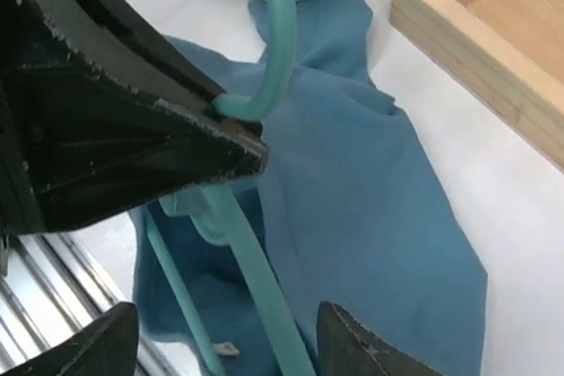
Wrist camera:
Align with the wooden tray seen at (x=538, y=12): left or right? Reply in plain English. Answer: Easy: right.
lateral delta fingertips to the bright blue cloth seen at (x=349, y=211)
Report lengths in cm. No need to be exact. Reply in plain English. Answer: Should be 8 centimetres right.
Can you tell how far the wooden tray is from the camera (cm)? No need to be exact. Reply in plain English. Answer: The wooden tray sits about 39 centimetres away.
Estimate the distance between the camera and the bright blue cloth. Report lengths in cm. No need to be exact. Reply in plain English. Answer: The bright blue cloth sits about 36 centimetres away.
